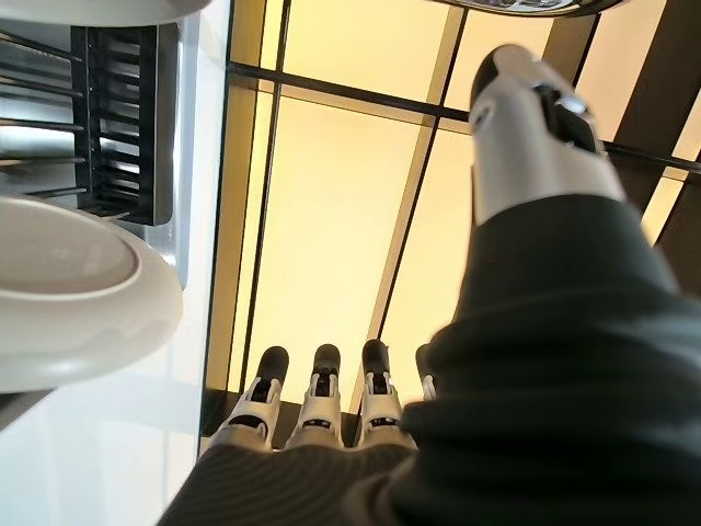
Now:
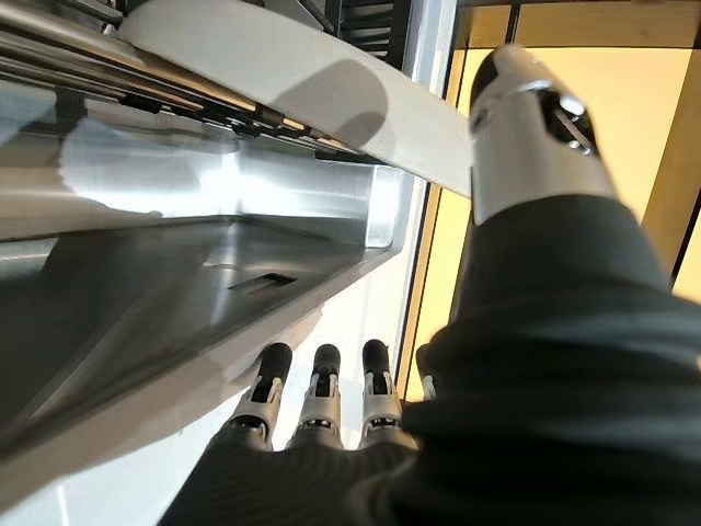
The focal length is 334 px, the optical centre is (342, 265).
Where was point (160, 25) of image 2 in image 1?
out of view
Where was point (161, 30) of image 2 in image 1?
out of view
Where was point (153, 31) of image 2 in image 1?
out of view
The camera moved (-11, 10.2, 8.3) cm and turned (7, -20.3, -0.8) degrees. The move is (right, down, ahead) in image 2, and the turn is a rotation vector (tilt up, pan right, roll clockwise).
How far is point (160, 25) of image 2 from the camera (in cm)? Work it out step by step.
Match in image 1: out of view, so can't triangulate
Depth by eye ≈ 10.0 cm
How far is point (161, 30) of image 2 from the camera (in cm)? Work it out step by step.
Match in image 1: out of view, so can't triangulate
Depth by eye ≈ 10.0 cm
